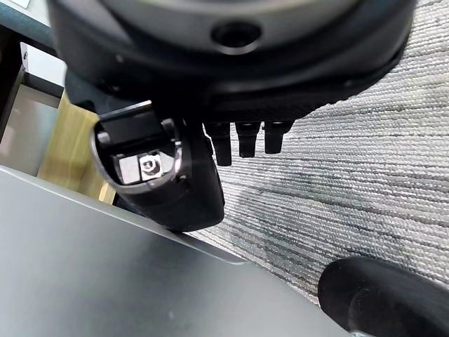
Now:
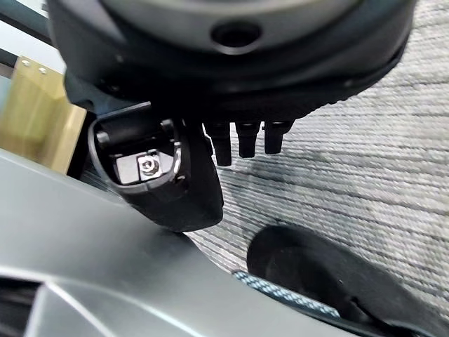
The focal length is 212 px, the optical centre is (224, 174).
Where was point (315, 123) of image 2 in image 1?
[388, 144]
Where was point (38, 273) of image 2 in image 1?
out of view
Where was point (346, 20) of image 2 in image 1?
on the gripper
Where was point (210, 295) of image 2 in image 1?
out of view
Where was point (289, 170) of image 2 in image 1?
[359, 195]
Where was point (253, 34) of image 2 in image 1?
on the gripper
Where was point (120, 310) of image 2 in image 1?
out of view
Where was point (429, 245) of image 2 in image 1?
out of view
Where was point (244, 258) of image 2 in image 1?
[312, 293]
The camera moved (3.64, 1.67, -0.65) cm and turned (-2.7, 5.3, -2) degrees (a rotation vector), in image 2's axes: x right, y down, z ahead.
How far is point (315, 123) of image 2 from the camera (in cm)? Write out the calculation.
Match in image 1: (388, 144)
Lens distortion: small
Corrected for the turn = (388, 144) rotated by (2.7, -5.3, 2) degrees = (361, 141)
Shift in x = 361 - 315 = 46 px
Pixels from centre = 361 - 224 = 137 px
Depth = (focal length * move right - pixels from centre * move ahead) / shift = (212 * 3.64 - 137 * (-0.65)) / 46 = (771.68 - (-89.05)) / 46 = 860.73 / 46 = 18.7 cm
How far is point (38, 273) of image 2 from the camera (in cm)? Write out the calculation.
Match in image 1: out of view, so can't triangulate
Estimated depth ≈ 5.7 cm
